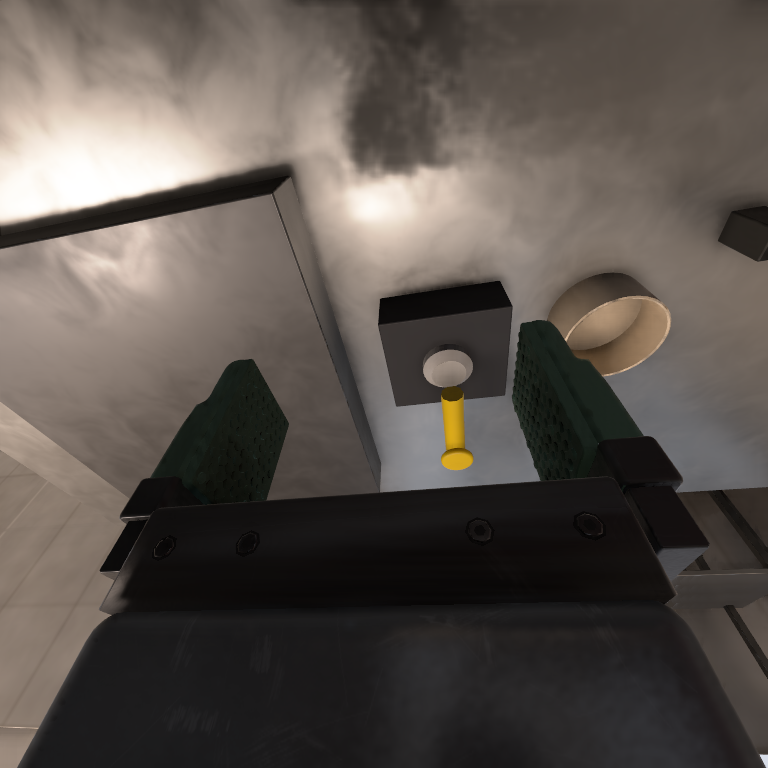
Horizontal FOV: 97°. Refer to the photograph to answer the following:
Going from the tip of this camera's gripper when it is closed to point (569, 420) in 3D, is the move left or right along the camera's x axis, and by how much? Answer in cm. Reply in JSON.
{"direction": "right", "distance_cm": 4.3}

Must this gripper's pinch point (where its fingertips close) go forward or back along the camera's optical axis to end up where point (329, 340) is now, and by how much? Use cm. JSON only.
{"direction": "forward", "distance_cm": 22.6}

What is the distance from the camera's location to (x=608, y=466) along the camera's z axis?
2.76 inches

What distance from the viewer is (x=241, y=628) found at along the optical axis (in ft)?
0.175

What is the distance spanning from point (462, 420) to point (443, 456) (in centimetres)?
5.3

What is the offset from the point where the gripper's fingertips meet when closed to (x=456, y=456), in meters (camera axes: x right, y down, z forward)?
(0.078, 0.081, 0.238)

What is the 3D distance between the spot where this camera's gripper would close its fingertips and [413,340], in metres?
0.221

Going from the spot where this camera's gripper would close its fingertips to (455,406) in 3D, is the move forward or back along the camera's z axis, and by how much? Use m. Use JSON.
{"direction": "forward", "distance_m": 0.196}

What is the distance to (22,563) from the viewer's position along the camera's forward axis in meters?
1.358

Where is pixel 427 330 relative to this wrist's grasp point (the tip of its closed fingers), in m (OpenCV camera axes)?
(0.042, -0.052, 0.206)

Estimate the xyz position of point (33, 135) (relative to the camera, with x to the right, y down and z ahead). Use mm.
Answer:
(-294, -209, 283)

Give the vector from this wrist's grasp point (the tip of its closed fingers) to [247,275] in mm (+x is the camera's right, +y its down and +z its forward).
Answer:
(-122, -94, 167)

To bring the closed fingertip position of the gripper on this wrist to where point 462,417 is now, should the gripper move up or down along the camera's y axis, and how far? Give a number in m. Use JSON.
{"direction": "down", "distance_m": 0.036}

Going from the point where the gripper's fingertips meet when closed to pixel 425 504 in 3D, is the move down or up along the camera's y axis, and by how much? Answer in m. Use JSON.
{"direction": "down", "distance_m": 0.024}

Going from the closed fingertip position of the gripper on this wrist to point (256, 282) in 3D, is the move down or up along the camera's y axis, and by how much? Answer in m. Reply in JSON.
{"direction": "up", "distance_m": 0.089}

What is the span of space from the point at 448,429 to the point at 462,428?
15 millimetres

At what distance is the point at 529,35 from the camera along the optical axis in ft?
0.775

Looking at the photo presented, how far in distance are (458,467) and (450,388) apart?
10.4 centimetres

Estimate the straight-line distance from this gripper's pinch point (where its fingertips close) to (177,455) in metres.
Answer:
0.073

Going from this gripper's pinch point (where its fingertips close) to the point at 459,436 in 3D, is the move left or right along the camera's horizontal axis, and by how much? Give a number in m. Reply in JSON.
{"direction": "right", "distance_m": 0.079}
